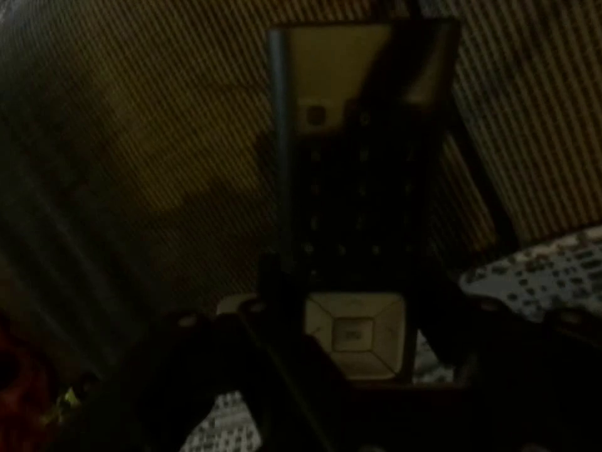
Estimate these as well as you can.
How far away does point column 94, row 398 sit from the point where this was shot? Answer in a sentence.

From where the picture was taken, point column 94, row 398 is about 8.8 cm away.

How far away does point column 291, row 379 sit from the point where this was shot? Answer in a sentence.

From where the picture was taken, point column 291, row 379 is about 9.0 cm away.

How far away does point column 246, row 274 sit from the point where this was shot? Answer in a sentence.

From where the picture was taken, point column 246, row 274 is about 36.2 cm away.

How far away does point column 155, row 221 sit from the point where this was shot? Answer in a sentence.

From where the picture was taken, point column 155, row 221 is about 36.8 cm away.

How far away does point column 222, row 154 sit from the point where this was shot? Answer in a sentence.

From where the picture was taken, point column 222, row 154 is about 32.4 cm away.

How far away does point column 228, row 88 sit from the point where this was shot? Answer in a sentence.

From where the picture was taken, point column 228, row 88 is about 30.0 cm away.

